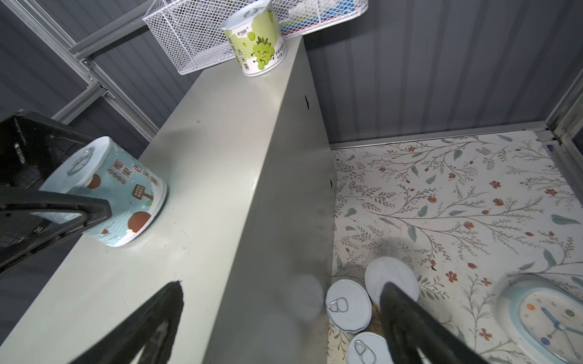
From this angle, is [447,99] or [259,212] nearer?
[259,212]

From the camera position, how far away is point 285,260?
0.216 metres

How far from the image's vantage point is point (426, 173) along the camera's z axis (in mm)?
487

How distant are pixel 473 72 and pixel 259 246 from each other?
1.867ft

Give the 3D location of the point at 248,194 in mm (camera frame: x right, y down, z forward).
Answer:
(-27, 14, 170)

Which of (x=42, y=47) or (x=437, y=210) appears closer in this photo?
(x=437, y=210)

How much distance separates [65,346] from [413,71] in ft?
2.134

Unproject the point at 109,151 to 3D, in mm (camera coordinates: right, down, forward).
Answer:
(-142, -20, 169)

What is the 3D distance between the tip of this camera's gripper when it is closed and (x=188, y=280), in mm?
83

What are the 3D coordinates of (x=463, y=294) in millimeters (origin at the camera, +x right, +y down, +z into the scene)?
(309, 186, 345)

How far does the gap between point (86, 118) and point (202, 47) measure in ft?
1.793

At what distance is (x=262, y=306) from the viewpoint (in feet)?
0.555

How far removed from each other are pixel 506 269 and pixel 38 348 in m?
0.597

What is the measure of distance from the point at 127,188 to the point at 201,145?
0.091m

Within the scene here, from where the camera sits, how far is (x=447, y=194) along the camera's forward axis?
0.444m

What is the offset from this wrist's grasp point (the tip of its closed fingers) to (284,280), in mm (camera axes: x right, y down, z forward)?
(5, 50, 119)

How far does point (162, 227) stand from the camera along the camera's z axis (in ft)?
0.615

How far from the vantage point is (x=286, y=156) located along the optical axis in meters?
0.237

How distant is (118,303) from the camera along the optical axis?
0.510 ft

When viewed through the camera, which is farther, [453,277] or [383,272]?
[453,277]

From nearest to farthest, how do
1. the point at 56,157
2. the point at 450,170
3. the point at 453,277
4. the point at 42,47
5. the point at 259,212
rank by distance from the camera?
the point at 259,212
the point at 56,157
the point at 453,277
the point at 450,170
the point at 42,47

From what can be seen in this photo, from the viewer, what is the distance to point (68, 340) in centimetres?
15.3

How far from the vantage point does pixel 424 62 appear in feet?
1.449

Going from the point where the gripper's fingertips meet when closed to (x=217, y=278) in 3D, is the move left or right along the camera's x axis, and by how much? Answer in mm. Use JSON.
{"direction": "left", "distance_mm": 41}

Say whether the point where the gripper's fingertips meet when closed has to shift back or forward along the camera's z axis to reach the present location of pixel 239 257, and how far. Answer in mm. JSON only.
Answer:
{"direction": "forward", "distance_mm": 52}

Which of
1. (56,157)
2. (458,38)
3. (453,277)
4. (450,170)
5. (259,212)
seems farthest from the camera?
(450,170)

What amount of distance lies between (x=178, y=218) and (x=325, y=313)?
32.0 centimetres
